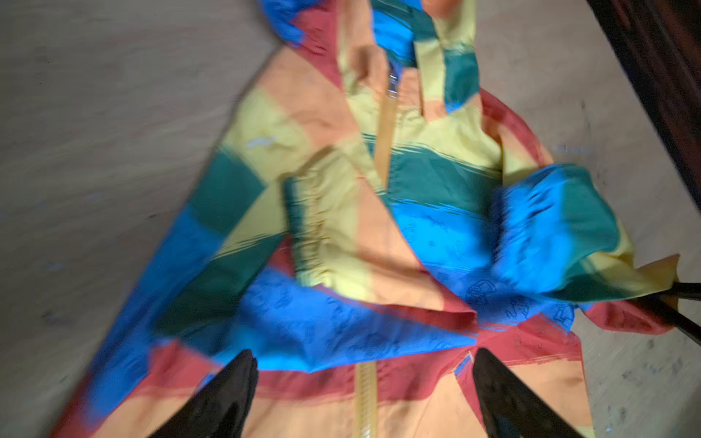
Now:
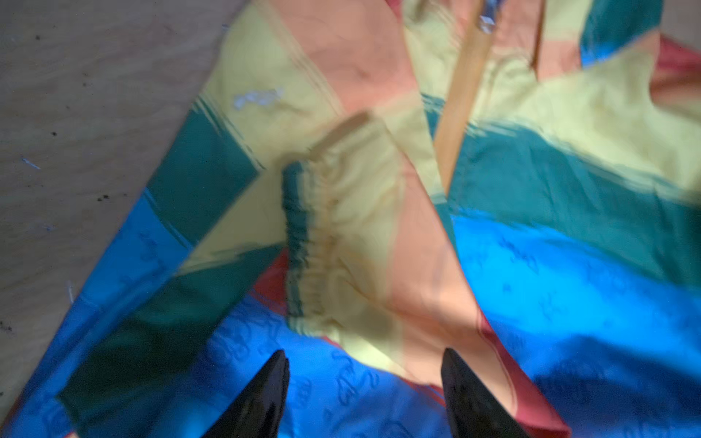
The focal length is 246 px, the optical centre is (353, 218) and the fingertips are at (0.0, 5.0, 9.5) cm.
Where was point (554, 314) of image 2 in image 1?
[462, 257]
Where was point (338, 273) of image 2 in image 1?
[326, 242]
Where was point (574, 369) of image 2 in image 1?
[479, 288]
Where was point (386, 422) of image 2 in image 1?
[369, 335]
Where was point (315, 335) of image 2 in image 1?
[315, 284]
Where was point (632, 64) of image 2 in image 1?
[469, 111]
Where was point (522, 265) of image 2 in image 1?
[437, 228]
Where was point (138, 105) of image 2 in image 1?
[177, 152]
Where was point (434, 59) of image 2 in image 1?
[366, 113]
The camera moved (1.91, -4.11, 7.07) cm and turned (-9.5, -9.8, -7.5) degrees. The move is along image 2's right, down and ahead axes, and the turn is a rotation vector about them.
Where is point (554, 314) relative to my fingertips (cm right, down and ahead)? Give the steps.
Match in image 1: (462, 257)
Lens distortion: small
With the camera's turn undone = (462, 257) rotated by (9.5, 9.8, 7.5) degrees = (510, 235)
Disparity in y = 235 - 314 = -79 px
Pixels from centre = 235 - 218 = 17 px
Depth = (focal length × move down - pixels from centre × move ahead) / disparity = (246 × (-4.11) - 17 × 7.07) / (-79) = (-1011.06 - 120.19) / (-79) = -1131.25 / (-79) = 14.3 cm
Right of the camera ≈ 11.7 cm
Down from the camera ≈ 5.2 cm
From the fingertips = (right, down, depth) - fingertips = (11.7, 5.2, 14.3) - (0.0, 5.0, 9.5) = (11.7, 0.2, 4.8) cm
Between the fingers? no
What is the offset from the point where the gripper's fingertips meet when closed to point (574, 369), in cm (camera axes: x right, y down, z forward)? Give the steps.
Match in image 1: (479, 288)
Lens distortion: small
With the camera's turn undone = (479, 288) rotated by (9.5, 9.8, 7.5) degrees = (522, 270)
Disparity in y = 270 - 369 = -99 px
Pixels from centre = 270 - 218 = 52 px
Depth = (focal length × move down - pixels from centre × move ahead) / disparity = (246 × (-4.11) - 52 × 7.07) / (-99) = (-1011.06 - 367.64) / (-99) = -1378.7 / (-99) = 13.9 cm
Right of the camera ≈ 12.6 cm
Down from the camera ≈ 8.0 cm
From the fingertips = (right, down, depth) - fingertips = (12.6, 8.0, 13.9) - (0.0, 5.0, 9.5) = (12.6, 3.0, 4.4) cm
Between the fingers? no
